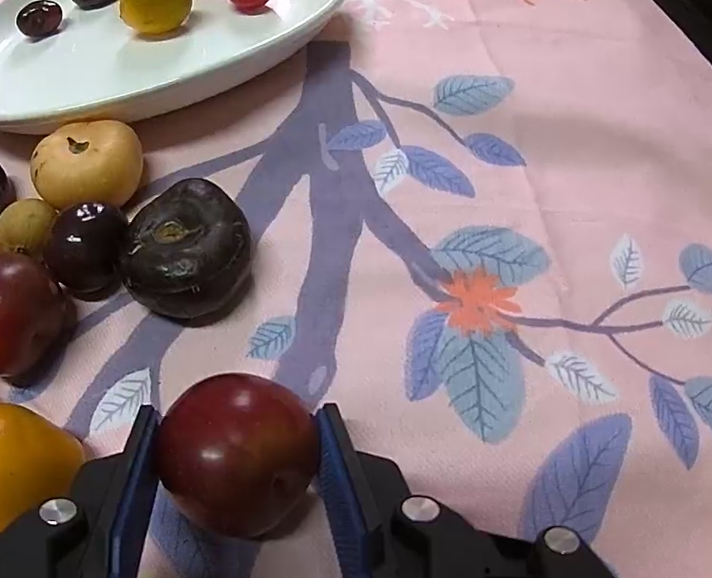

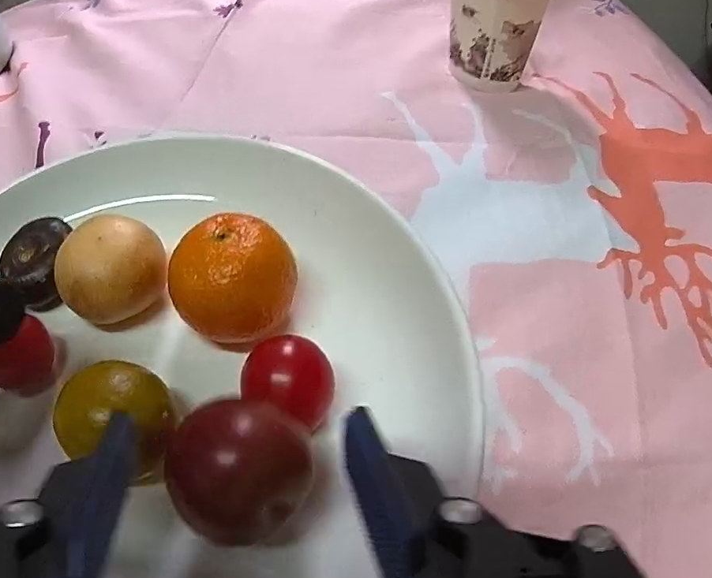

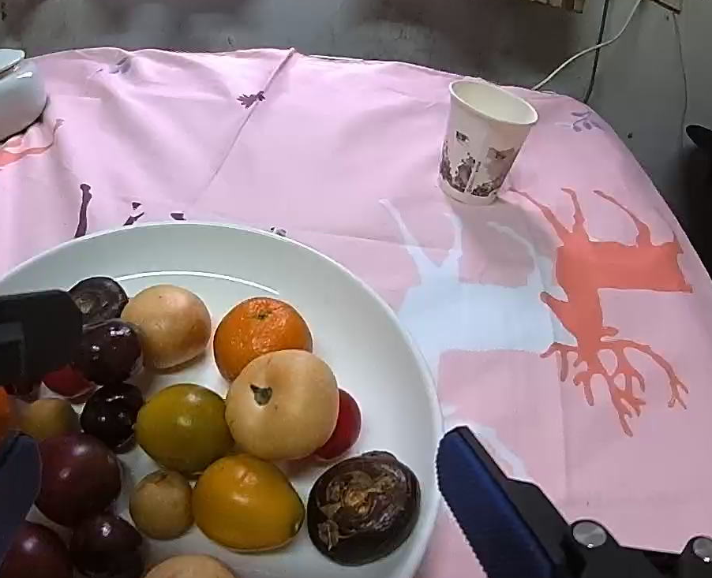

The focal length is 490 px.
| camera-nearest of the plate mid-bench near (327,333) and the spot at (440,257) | the plate mid-bench near (327,333) |
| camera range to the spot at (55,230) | 12.0 inches |
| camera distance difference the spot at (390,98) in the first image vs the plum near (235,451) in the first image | 4.5 inches |
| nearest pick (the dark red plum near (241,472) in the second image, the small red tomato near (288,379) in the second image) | the dark red plum |
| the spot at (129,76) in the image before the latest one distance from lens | 12.8 inches |
